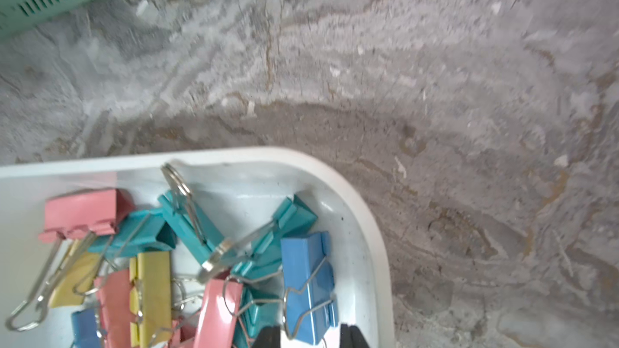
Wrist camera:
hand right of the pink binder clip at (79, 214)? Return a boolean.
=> True
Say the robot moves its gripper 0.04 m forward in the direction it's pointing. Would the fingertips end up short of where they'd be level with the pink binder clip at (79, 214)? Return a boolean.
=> True
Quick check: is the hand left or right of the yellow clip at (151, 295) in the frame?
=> Right.
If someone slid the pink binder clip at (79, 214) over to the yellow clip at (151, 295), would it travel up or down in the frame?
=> Down.
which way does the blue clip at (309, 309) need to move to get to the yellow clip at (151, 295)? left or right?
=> Left.
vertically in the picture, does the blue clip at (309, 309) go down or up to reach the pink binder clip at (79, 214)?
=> Up.
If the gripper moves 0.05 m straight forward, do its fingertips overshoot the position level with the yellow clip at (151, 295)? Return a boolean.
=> False
